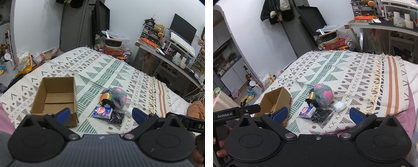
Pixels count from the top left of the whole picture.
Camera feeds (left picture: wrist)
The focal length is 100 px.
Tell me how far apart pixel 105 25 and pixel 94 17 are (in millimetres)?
232

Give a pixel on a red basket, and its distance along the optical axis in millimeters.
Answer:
[113,51], 841 millimeters

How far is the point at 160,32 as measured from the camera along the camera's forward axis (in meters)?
0.761

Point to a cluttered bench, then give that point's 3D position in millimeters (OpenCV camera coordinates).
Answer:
[170, 61], at (583, -207, 632)

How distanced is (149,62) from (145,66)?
0.071 m

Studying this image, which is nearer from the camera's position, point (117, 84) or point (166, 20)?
point (117, 84)

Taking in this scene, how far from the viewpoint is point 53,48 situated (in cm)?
153.6

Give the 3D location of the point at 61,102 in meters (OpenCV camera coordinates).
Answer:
(-0.180, 0.075, 0.400)

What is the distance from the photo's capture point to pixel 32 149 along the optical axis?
1.47 inches

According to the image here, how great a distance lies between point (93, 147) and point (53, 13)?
5.913 feet

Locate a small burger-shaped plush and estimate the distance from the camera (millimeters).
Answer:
(104, 98), 428 millimeters

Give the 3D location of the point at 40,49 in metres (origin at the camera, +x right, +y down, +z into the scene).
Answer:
(-1.036, -0.610, 1.305)

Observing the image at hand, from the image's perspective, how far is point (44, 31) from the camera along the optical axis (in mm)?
1172

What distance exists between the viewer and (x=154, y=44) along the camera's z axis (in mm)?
812

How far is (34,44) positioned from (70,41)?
0.657 metres

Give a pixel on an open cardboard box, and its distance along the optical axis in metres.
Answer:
[57,97], 0.422 metres

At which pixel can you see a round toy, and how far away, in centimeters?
(118, 98), 40.7 centimeters

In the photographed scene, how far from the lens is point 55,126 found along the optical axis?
68mm

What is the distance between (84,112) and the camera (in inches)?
15.55

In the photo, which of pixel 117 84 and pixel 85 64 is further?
pixel 85 64

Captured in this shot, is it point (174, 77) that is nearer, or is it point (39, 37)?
point (174, 77)

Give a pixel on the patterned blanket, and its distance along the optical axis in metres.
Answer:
(97, 66), 0.686 metres

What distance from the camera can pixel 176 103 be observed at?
1.996 feet
